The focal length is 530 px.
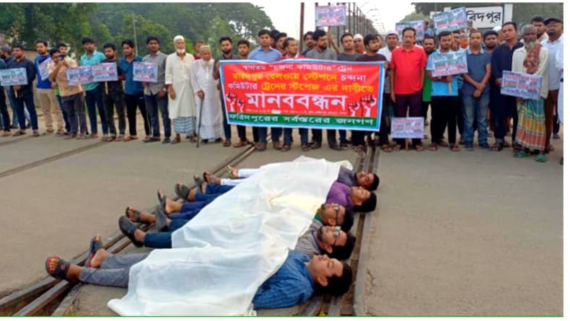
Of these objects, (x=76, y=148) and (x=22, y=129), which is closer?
(x=76, y=148)

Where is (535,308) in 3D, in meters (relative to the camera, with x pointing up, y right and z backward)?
(-0.93, 1.57, -3.31)

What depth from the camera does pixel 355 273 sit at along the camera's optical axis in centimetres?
392

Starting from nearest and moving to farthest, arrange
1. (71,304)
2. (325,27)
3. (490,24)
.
(71,304)
(325,27)
(490,24)

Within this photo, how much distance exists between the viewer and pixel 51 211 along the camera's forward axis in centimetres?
533

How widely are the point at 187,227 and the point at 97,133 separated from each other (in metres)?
6.80

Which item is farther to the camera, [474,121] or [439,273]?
[474,121]

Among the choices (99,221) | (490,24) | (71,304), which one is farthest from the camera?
(490,24)

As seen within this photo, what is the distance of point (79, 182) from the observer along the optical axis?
21.4ft

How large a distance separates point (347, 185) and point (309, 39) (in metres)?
4.03

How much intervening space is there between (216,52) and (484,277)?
120ft

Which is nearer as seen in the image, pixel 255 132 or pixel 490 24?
pixel 255 132

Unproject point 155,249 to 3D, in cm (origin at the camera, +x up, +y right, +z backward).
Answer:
(-63, -92, -373)

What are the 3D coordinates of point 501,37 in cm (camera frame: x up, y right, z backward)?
(242, 424, -1036)

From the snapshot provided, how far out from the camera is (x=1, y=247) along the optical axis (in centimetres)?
435

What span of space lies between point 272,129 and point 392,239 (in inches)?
183

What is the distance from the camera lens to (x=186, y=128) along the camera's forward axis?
30.7 feet

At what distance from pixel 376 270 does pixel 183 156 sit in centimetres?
485

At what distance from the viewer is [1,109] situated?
1122 cm

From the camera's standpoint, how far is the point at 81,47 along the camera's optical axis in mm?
23057

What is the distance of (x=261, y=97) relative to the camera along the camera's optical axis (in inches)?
337

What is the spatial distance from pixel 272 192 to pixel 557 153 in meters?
5.19

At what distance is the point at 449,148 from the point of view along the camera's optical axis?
8320 mm
